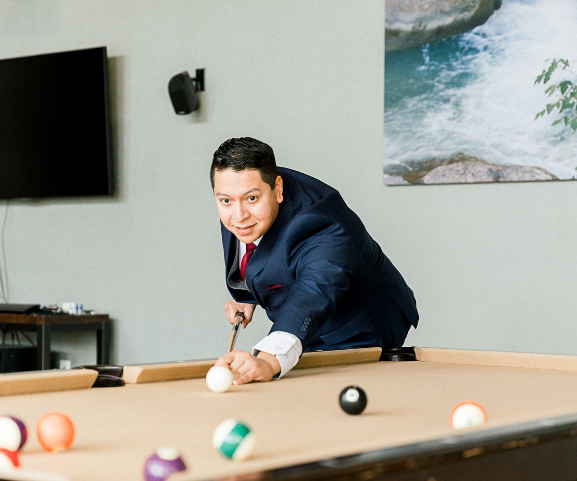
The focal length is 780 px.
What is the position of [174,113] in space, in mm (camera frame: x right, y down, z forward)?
(-659, -732, 4512)

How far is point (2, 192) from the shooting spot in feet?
16.7

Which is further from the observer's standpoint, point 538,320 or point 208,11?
point 208,11

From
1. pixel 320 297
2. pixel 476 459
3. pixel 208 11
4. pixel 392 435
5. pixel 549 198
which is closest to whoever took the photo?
pixel 476 459

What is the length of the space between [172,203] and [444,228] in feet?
5.40

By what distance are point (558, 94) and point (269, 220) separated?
1.62 m

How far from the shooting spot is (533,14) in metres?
3.34

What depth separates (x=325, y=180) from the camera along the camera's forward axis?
13.2 ft

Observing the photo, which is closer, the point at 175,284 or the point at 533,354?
the point at 533,354

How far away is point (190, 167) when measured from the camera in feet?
14.6

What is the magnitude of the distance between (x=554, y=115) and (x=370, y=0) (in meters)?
1.11

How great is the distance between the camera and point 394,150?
3.72 metres

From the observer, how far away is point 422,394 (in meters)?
1.66

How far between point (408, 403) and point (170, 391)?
53 cm

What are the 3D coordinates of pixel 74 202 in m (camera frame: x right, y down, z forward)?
(-1.35, -0.24, 4.92)

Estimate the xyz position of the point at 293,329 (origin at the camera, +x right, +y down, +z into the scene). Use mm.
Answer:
(12, 229, 2020)

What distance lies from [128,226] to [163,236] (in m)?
0.28

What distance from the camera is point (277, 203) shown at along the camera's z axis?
238 centimetres

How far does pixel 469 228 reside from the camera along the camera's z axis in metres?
3.58

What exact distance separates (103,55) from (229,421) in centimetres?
399

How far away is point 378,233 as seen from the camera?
12.6ft

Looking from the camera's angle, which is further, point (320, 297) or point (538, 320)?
point (538, 320)

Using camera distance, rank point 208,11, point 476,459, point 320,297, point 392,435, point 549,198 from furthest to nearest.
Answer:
point 208,11
point 549,198
point 320,297
point 392,435
point 476,459
